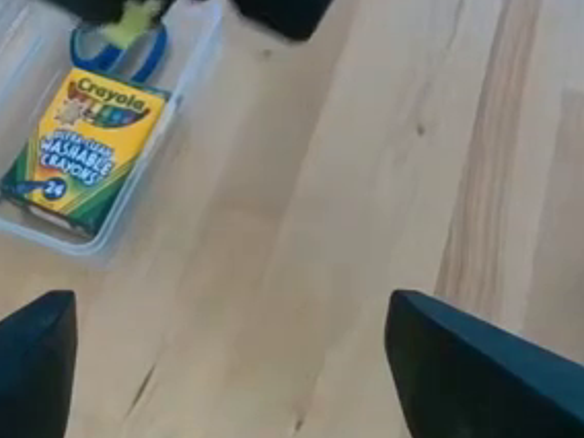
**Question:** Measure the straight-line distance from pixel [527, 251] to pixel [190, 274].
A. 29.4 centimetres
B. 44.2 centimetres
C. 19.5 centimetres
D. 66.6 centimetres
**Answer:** C.

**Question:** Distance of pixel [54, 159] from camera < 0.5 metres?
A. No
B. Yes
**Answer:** B.

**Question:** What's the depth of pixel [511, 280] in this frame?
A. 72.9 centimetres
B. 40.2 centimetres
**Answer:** B.

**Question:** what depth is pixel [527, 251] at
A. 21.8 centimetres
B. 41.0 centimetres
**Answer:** B.

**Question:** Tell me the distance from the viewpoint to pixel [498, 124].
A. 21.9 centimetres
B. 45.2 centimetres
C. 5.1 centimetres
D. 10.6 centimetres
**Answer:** B.

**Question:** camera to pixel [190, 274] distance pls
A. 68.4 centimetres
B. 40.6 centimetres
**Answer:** B.

